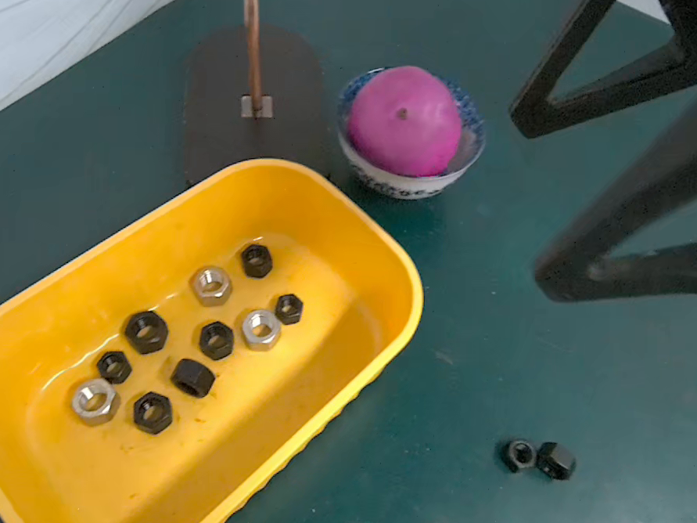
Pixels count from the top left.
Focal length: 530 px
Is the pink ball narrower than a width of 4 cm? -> no
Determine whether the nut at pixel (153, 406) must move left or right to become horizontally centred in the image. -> right
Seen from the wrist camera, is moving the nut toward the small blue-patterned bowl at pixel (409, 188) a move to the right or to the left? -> right
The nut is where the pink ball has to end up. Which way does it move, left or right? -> left
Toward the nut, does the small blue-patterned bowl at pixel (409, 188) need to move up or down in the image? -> down
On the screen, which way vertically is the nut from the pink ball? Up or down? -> down
